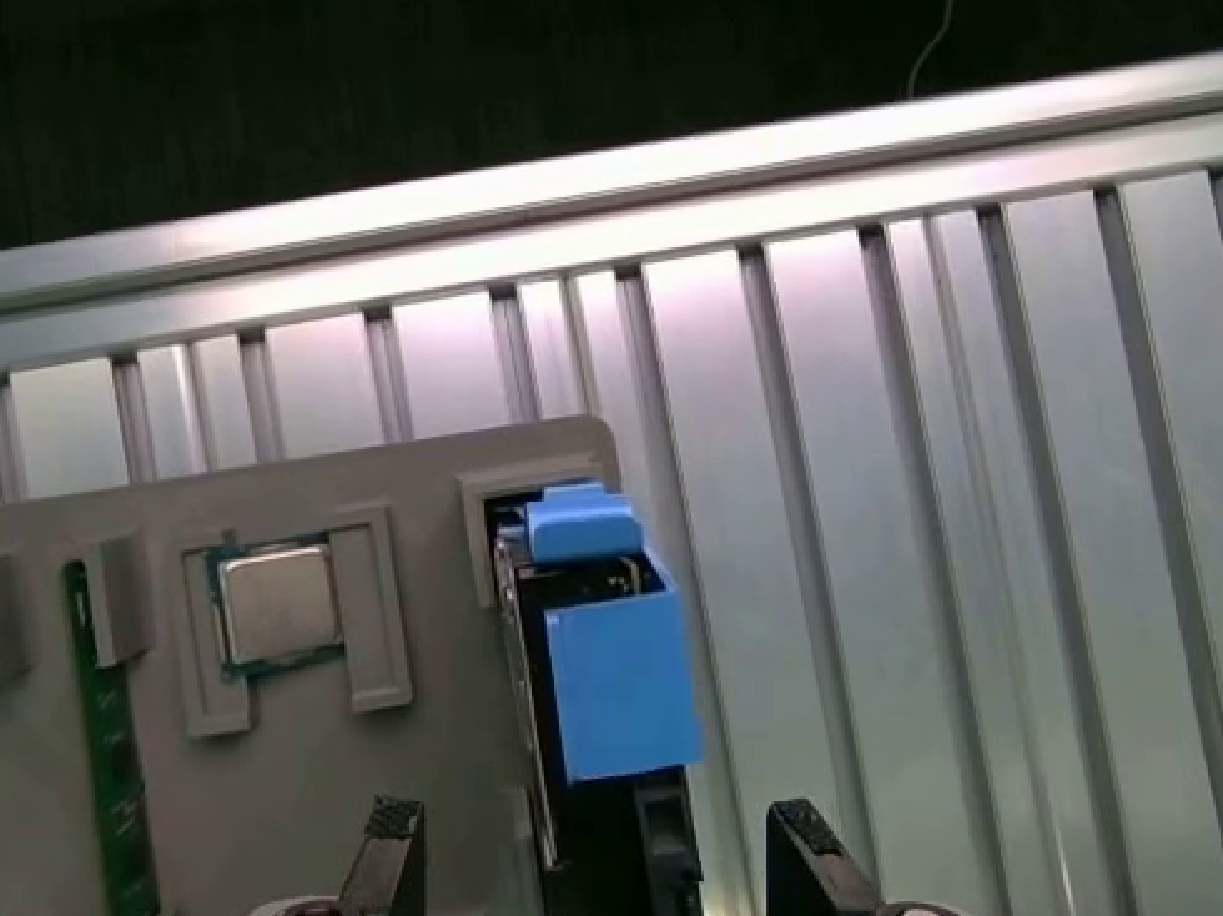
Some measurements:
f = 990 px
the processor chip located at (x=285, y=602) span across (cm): 3.2
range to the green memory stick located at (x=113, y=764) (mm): 276
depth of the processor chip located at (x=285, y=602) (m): 0.285
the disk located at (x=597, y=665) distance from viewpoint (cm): 14.7
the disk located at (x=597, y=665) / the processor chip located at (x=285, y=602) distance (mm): 161
